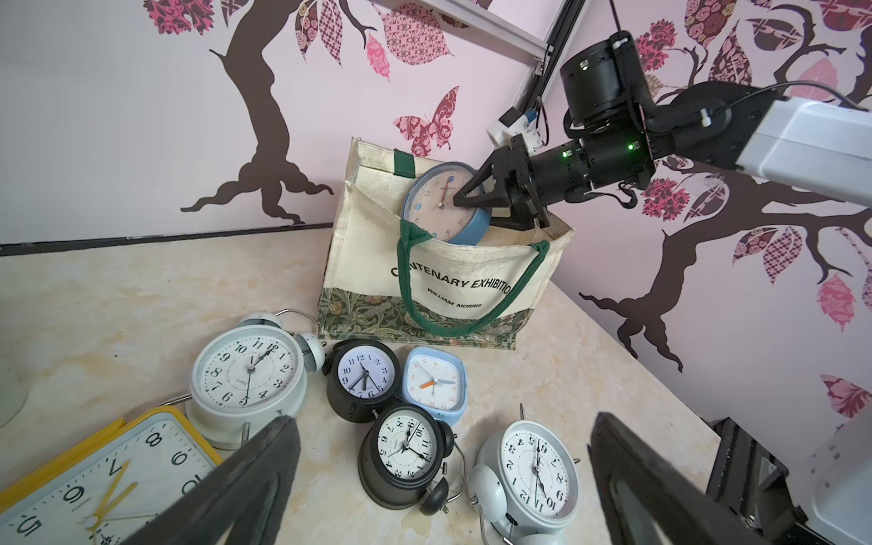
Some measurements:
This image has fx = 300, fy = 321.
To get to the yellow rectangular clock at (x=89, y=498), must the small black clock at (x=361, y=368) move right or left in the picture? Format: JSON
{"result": "left"}
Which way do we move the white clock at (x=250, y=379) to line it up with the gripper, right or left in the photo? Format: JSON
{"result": "right"}
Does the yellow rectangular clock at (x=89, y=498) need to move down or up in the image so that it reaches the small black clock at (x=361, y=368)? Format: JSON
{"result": "up"}
